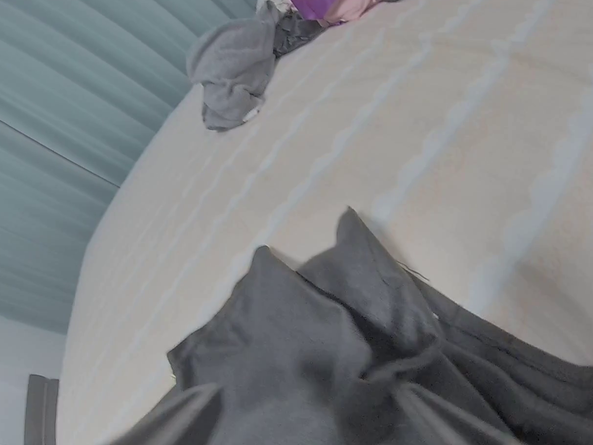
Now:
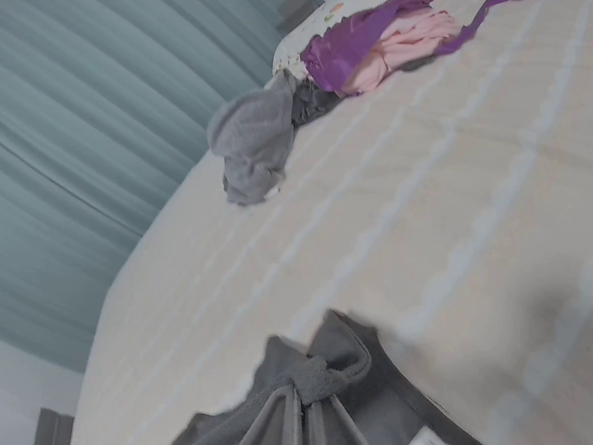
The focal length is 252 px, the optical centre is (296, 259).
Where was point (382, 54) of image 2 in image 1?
out of view
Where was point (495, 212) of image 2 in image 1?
[468, 103]
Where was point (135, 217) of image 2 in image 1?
[116, 171]
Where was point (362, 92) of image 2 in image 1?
[345, 21]
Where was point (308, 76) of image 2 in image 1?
[291, 7]
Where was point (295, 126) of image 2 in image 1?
[276, 55]
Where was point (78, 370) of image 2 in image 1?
[63, 330]
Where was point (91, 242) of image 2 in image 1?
[69, 198]
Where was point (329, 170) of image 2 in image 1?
[308, 87]
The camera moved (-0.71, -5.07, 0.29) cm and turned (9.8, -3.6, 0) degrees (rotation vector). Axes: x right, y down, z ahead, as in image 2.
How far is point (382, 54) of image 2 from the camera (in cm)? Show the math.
Match in image 1: out of view, so can't triangulate
Depth by eye ≈ 31.2 cm
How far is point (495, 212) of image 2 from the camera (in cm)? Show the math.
Match in image 1: (468, 103)
Lens distortion: too large to triangulate
Depth by eye ≈ 14.1 cm
